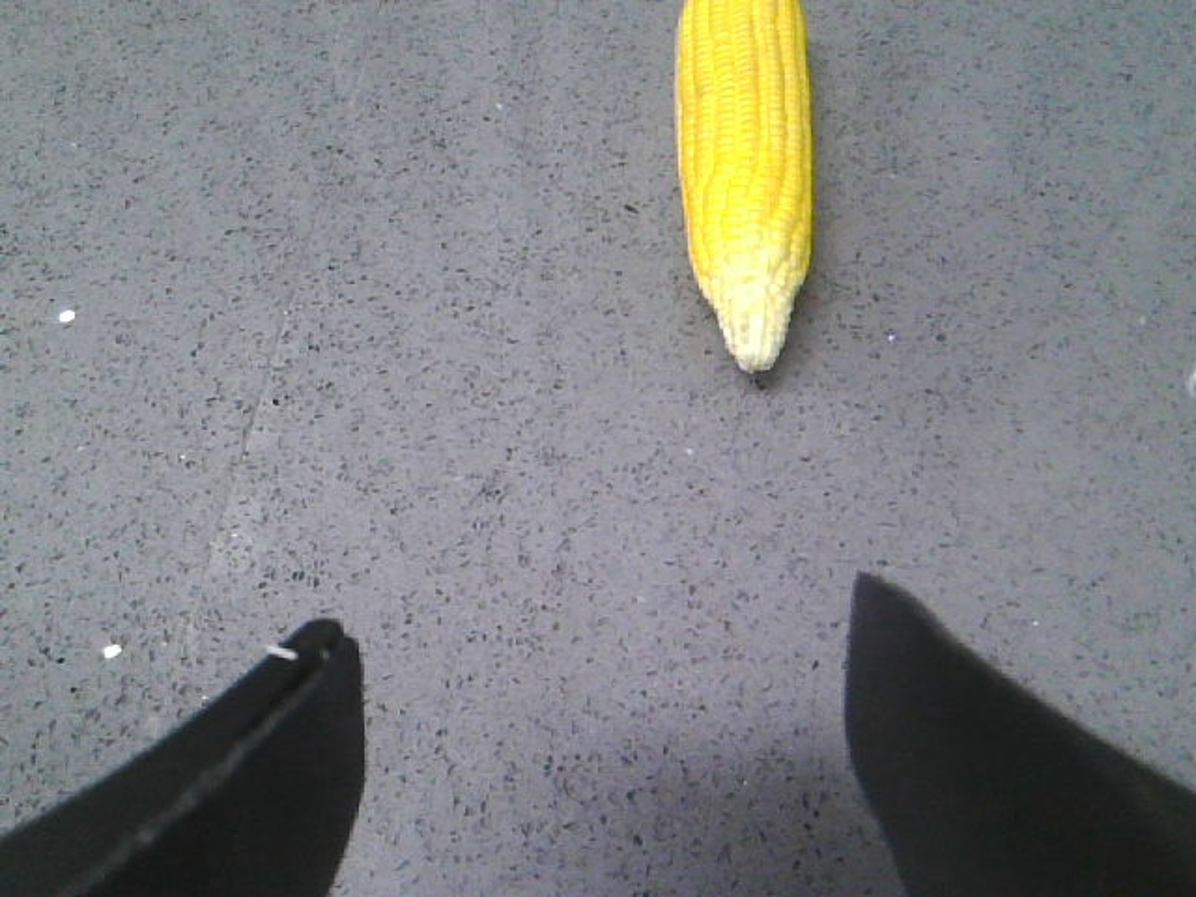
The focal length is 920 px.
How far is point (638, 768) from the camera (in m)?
0.255
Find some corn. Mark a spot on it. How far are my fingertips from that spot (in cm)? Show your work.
Where the fingertips would meet: pixel (615, 679), depth ≈ 11.7 cm
Corn: pixel (746, 157), depth ≈ 31.6 cm
Forward = object depth - fingertip depth = 31.6 - 11.7 = 19.9 cm
Right of the fingertips ≈ 5.0 cm
Down from the fingertips ≈ -12.4 cm
Straight-line distance = sqrt(forward^2 + right^2 + down^2) = sqrt(19.9^2 + 5.0^2 + (-12.4)^2) = 24.0 cm
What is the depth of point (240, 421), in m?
0.314
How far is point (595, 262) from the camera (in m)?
0.350
